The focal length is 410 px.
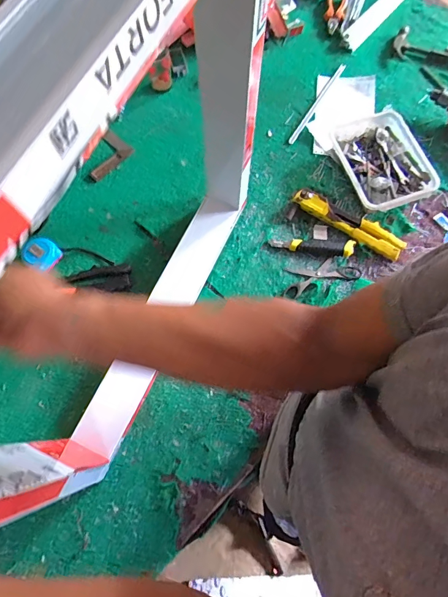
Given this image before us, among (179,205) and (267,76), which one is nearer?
(179,205)

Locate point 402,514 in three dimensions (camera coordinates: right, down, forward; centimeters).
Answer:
(10.0, 12.1, 22.9)

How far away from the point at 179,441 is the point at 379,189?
637mm

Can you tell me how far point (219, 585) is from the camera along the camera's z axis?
1.199 m

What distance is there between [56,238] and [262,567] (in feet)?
3.524

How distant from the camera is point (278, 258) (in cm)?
81.9

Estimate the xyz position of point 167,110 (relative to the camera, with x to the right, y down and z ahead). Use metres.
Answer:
(-0.137, -0.454, 0.975)

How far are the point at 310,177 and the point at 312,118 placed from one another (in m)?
0.154

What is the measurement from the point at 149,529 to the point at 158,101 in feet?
2.965

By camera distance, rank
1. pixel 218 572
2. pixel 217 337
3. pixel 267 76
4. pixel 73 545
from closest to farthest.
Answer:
pixel 217 337 → pixel 73 545 → pixel 267 76 → pixel 218 572

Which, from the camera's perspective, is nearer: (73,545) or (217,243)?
(73,545)

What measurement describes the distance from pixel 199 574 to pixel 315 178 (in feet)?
3.740

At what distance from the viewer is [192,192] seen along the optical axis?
35.58 inches

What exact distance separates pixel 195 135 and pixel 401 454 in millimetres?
862

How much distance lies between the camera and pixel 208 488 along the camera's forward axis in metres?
0.706

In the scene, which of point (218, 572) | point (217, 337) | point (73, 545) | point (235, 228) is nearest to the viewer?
point (217, 337)

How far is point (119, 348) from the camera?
1.219ft

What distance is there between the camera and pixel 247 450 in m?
0.703

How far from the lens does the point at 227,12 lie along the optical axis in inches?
16.69

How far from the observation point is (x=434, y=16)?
3.436ft

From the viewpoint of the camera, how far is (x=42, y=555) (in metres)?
0.679

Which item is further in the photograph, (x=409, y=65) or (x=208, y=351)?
(x=409, y=65)

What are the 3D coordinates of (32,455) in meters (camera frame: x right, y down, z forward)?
(-0.234, 0.193, 0.512)
